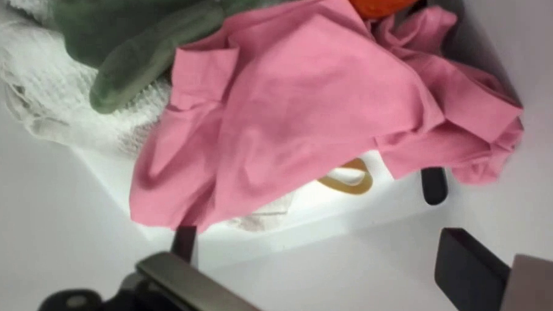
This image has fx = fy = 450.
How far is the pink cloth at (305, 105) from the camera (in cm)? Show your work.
Real size ≈ 17.8 cm
Opposite edges: (151, 132), (489, 74)
Size in pixels = √((489 - 151)² + (132 - 74)²) = 343 px
Distance = focal length × real size / size in pixels = 450 × 17.8 / 343 = 23.4 cm
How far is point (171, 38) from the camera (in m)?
0.208
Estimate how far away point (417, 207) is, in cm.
39.2
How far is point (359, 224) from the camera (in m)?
0.406
